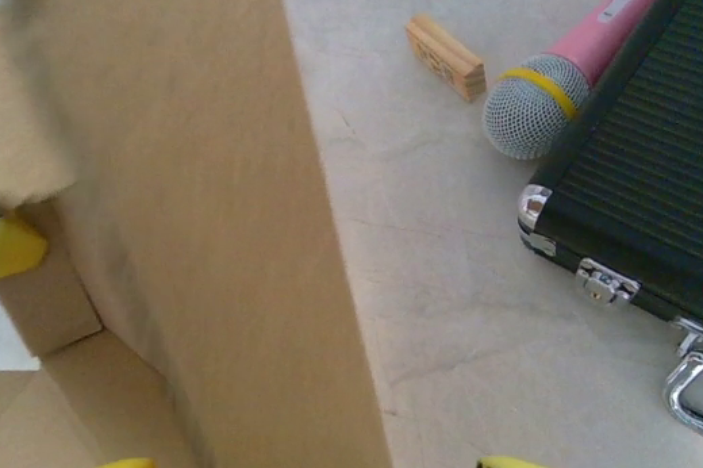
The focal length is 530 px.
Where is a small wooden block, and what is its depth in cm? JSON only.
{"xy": [445, 57], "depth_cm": 32.3}
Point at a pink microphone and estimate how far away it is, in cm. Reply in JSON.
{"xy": [563, 88], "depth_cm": 27.2}
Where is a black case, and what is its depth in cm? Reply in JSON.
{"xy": [664, 164], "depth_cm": 22.6}
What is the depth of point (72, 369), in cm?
27.4
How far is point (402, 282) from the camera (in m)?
0.327
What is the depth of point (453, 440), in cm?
29.2
